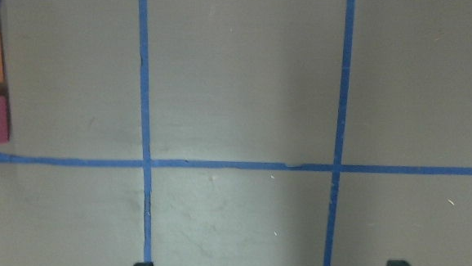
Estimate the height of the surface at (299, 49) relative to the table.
Its height is 0.0 cm.
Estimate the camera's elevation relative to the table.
It's 47.0 cm up.
